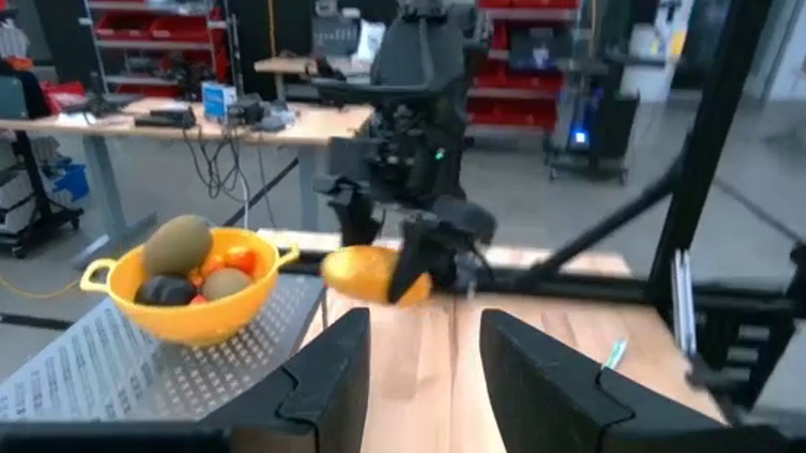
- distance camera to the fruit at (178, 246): 18 in.
